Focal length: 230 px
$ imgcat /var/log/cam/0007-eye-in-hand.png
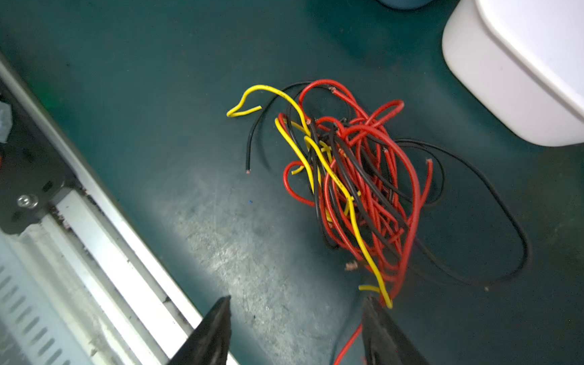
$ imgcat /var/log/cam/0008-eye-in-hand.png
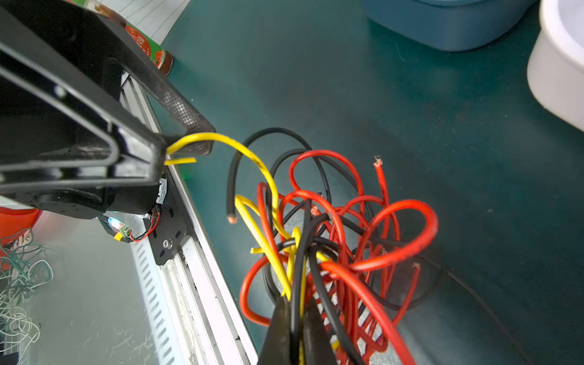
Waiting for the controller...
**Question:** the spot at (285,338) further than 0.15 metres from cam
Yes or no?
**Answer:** No

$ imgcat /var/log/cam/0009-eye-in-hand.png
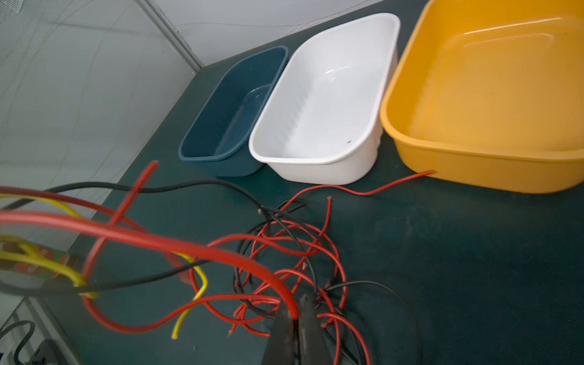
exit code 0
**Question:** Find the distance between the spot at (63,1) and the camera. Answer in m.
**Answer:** Roughly 0.547 metres from the viewpoint.

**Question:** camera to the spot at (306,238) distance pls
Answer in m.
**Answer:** 0.259 metres or so.

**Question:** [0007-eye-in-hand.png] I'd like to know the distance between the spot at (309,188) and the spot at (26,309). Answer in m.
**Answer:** Roughly 0.263 metres in a straight line.

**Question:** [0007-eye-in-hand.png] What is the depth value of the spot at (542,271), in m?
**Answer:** The depth is 0.183 metres.

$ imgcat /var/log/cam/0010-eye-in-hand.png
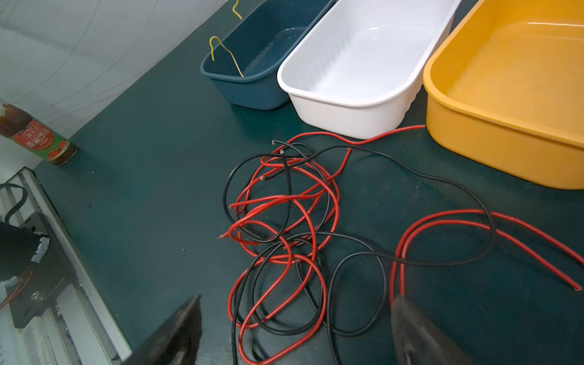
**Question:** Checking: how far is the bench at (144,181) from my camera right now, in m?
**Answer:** I'd say 0.362 metres.

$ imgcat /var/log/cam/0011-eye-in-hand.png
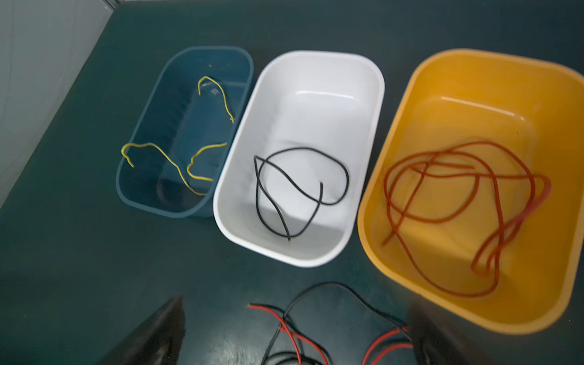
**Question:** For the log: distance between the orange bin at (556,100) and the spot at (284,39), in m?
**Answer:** roughly 0.376 metres

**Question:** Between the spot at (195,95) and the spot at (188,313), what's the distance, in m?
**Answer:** That's roughly 0.330 metres.

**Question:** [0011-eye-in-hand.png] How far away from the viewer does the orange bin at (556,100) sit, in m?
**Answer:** The camera is 0.227 metres from the orange bin at (556,100).

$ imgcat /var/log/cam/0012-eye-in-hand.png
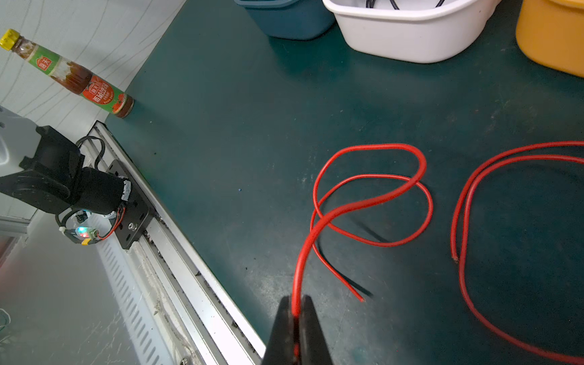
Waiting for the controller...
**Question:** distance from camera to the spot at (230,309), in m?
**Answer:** 0.241 metres from the camera.

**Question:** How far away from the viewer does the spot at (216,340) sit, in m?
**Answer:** About 0.238 metres from the camera.

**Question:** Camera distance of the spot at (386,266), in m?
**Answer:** 0.185 metres, roughly.

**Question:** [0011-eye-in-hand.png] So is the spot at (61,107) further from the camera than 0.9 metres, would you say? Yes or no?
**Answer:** No

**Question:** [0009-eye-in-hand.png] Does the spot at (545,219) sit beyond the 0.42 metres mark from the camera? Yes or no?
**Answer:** No

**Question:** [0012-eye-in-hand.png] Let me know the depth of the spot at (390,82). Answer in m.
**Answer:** Its depth is about 0.237 metres.

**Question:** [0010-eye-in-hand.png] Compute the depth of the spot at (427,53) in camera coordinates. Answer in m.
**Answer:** Somewhere near 0.217 metres.

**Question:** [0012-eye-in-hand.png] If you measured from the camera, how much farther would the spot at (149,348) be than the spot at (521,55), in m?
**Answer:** Depth difference is 0.084 metres.

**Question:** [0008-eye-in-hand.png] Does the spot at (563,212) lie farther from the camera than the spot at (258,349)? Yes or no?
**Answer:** No

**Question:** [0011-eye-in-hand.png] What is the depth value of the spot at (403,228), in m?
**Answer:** Somewhere near 0.264 metres.

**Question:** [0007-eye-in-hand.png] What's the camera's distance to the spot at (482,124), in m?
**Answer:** 0.199 metres, roughly.

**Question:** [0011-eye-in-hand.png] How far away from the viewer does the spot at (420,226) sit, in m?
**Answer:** It's 0.261 metres away.

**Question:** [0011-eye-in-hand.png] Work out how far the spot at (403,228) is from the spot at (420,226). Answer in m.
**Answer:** I get 0.018 metres.

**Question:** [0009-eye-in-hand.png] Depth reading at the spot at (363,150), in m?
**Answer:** The depth is 0.226 metres.

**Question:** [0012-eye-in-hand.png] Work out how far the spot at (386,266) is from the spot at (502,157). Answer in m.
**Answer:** It's about 0.119 metres.

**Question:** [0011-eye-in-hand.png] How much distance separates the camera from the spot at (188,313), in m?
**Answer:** That's 0.306 metres.

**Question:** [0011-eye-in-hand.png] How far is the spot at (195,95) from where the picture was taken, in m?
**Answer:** About 0.412 metres from the camera.

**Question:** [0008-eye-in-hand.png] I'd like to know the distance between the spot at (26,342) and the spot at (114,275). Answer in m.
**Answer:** Around 0.294 metres.

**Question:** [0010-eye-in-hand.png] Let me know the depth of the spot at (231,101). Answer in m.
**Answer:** 0.376 metres from the camera.

